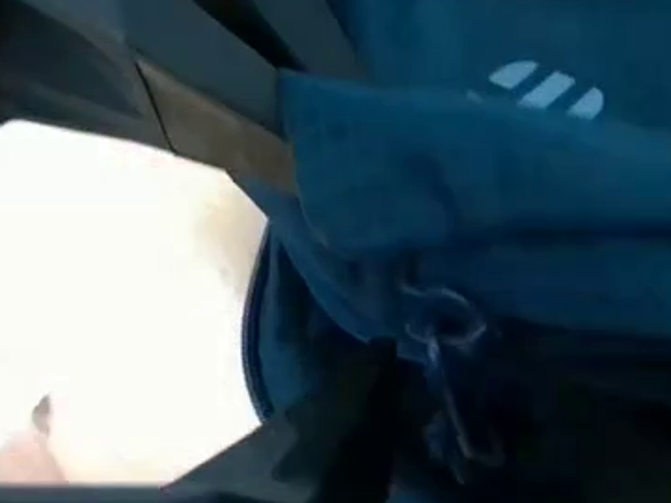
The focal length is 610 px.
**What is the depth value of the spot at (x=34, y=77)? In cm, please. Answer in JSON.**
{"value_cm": 11.1}

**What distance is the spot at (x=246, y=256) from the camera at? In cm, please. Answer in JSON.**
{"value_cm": 19.7}

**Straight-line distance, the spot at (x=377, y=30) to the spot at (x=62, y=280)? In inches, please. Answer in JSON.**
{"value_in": 6.3}

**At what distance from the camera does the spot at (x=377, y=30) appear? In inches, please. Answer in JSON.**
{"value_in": 4.6}

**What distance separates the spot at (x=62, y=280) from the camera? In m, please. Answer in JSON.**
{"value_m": 0.228}

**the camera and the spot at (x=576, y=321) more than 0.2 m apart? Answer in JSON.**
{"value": false}

